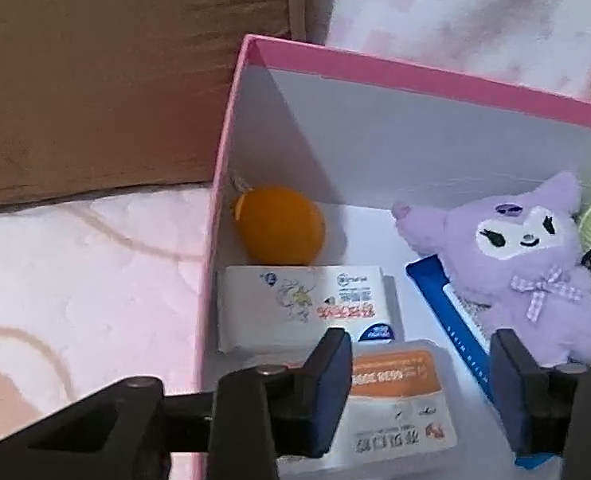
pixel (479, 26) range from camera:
28.1 centimeters
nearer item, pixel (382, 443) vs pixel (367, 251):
Pixel (382, 443)
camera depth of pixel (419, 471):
24.6 centimeters
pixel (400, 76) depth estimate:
26.0 centimeters
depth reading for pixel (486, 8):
27.4 centimeters
